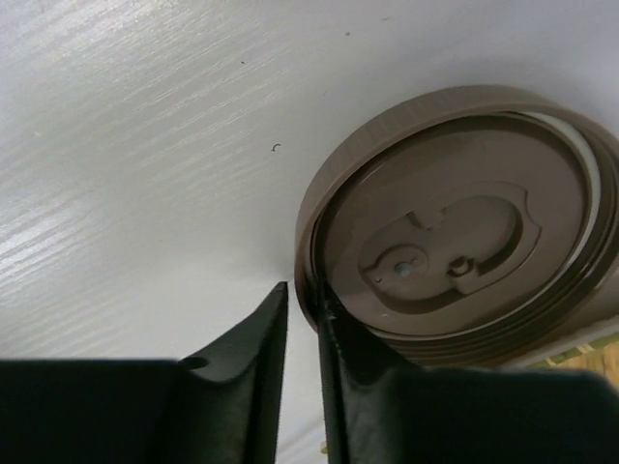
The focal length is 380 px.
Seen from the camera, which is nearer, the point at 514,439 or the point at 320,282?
the point at 514,439

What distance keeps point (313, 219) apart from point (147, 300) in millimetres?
84

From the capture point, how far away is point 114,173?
0.397ft

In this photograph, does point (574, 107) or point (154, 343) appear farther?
point (154, 343)

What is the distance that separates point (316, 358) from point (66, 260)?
116 mm

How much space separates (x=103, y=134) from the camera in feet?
0.372

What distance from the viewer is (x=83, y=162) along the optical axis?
118 mm

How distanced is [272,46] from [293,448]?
23.0cm

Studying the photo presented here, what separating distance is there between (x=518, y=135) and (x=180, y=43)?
0.098 meters

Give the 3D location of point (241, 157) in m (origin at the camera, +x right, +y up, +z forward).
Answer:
(-0.022, 0.025, 0.120)

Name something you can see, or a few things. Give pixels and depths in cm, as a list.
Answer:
- brown round lid (456, 242): 13.4 cm

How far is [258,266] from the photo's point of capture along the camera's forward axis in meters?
0.147

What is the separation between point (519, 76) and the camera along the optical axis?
0.109 m

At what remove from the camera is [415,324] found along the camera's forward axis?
0.492ft

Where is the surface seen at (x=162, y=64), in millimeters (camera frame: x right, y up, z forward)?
(-40, 47, 103)

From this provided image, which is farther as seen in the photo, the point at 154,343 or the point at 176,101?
the point at 154,343

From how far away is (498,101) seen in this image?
0.334ft

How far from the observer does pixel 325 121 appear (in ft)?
0.375
